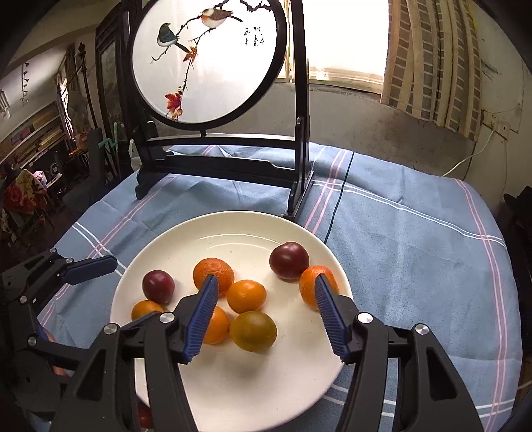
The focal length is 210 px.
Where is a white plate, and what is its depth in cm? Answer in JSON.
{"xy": [235, 389], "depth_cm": 13.8}
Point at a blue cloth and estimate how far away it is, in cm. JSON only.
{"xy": [420, 248], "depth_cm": 24.0}
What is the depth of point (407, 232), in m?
0.27
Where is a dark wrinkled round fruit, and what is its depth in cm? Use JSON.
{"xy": [289, 258], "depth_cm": 20.4}
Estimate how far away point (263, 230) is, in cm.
26.0
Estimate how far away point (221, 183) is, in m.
0.39
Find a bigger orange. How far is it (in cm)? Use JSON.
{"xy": [216, 267], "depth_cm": 20.1}
